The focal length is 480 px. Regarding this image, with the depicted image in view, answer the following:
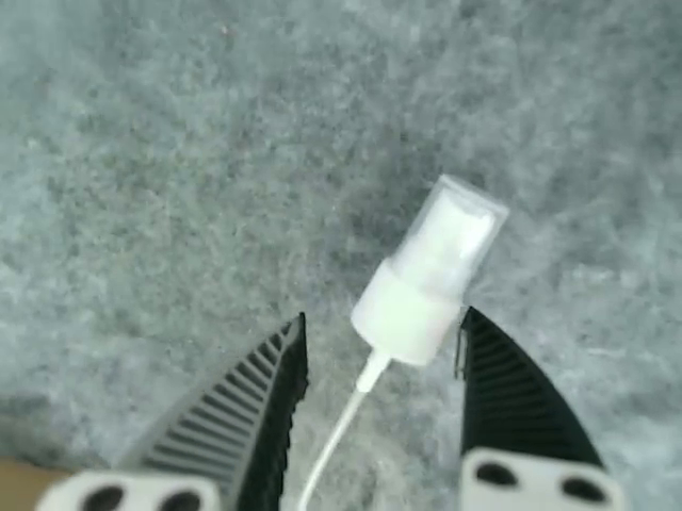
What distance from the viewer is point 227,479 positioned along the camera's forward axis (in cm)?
8.0

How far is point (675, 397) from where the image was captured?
158mm

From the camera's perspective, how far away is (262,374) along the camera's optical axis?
10.5 cm

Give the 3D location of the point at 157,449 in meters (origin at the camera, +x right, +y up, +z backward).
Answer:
(-0.032, -0.033, -0.085)

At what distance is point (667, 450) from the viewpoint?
0.546 feet

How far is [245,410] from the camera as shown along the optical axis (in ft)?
0.31

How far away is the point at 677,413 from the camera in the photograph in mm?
160

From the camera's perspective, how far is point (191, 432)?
0.293ft

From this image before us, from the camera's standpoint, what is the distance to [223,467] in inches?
3.25

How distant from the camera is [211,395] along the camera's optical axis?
0.322ft
